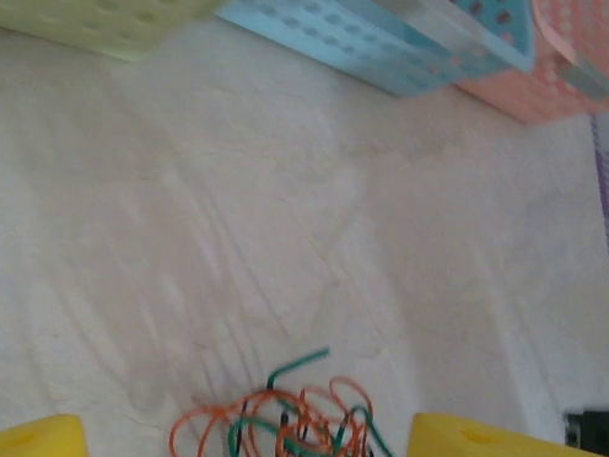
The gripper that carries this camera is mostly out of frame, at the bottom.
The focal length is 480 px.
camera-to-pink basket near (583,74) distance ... 332 mm
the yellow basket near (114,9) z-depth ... 169 mm
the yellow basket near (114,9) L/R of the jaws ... left
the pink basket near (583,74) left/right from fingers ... 237 mm right
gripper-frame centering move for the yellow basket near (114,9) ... 45 mm left and 77 mm up
